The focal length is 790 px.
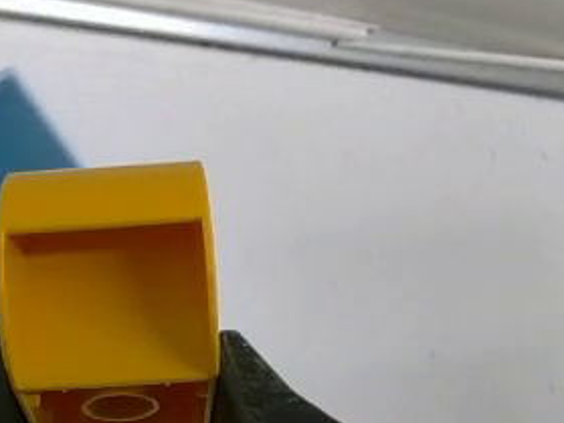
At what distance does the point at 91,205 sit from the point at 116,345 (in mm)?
21

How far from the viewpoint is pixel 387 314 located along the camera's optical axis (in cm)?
39.9

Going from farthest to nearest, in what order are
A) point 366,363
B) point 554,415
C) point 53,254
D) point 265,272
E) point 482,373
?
point 554,415 > point 482,373 > point 366,363 > point 265,272 > point 53,254

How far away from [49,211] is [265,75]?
0.906 ft

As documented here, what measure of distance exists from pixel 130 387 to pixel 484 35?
0.419 metres

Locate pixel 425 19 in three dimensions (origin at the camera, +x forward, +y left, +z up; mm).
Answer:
(467, -78, 107)

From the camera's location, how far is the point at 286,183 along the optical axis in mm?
377

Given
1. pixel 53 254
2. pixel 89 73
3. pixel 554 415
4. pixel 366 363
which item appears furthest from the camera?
pixel 554 415

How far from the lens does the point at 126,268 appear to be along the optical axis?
0.119 metres

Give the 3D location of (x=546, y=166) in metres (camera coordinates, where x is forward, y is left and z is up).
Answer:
(0.499, -0.153, 0.025)

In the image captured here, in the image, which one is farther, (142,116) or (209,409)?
(142,116)

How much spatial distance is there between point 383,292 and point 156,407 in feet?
0.902

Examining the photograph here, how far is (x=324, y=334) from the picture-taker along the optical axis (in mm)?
372

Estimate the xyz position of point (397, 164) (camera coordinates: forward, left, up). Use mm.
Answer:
(423, -57, 23)

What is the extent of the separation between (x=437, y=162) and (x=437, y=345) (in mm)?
97

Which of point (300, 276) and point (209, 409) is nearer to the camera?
point (209, 409)

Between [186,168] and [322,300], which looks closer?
[186,168]

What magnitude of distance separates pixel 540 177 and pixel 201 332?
409 mm

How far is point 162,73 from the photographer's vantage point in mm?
347

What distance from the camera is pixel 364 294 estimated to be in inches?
15.44

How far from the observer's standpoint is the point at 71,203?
116 mm

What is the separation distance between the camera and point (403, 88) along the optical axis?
43.8 cm

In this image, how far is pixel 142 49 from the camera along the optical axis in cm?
34.4
